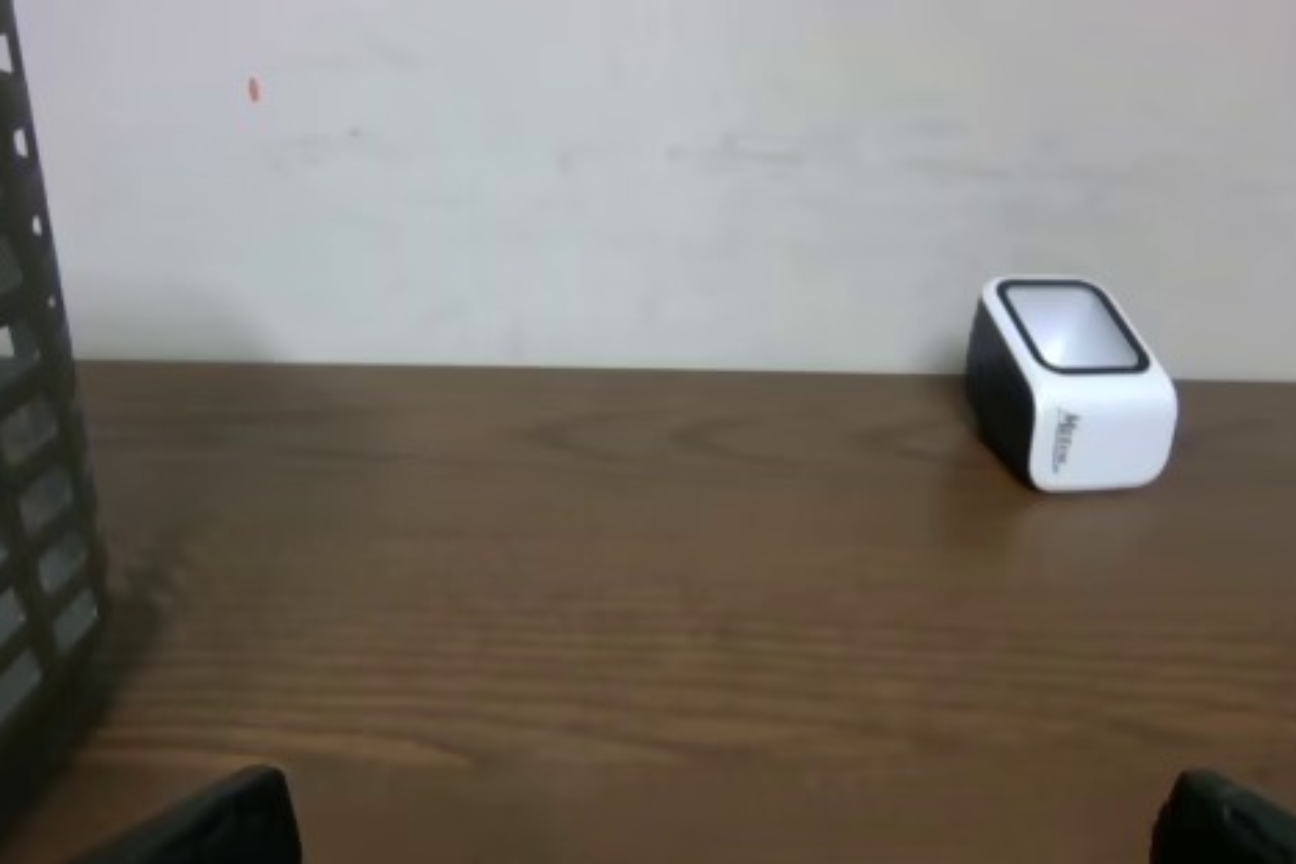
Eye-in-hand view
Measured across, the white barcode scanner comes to 11.7 centimeters.
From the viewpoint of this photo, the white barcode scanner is 48.4 centimeters away.
